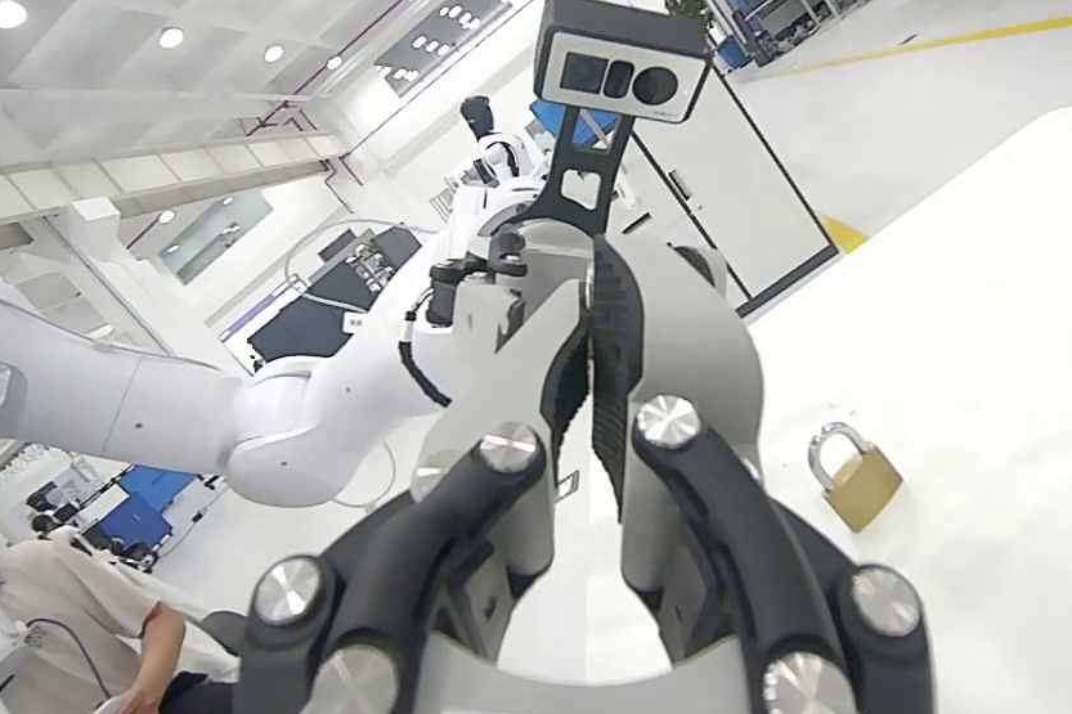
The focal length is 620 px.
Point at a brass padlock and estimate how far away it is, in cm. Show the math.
Pixel: (853, 475)
Opposite edges: (824, 496), (875, 445)
Size in pixels = √((875 - 824)² + (496 - 445)²) = 72 px
Physical size ≈ 4.3 cm
Distance = focal length · physical size / size in pixels = 620 · 4.3 / 72 = 37.0 cm
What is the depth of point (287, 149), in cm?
661.6
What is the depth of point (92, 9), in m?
4.04
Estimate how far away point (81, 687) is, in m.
1.04
